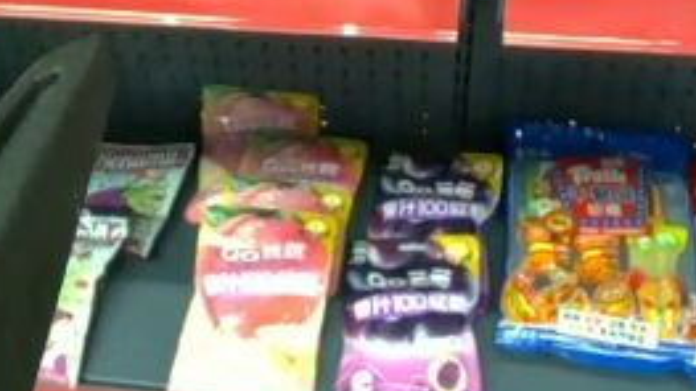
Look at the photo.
Operator: quick q: the spot at <570, 336> farther from cam than the spot at <575, 117>? Return a boolean.
Robot: false
Operator: Give the depth of the spot at <231, 336> relative to the camera. Give it in millimetres. A rough figure will do.
Robot: roughly 690 millimeters
Operator: Give me the depth of the spot at <615, 99>. Give it in millimetres. A rough figure will do.
Robot: roughly 781 millimeters
Operator: distance from the spot at <168, 228> to the spot at <361, 19>, in millimetres? A rough figure will do.
Robot: roughly 461 millimeters
Operator: What's the distance from my viewpoint to the spot at <361, 19>, in millimetres? A rough figure will do.
Robot: roughly 362 millimeters
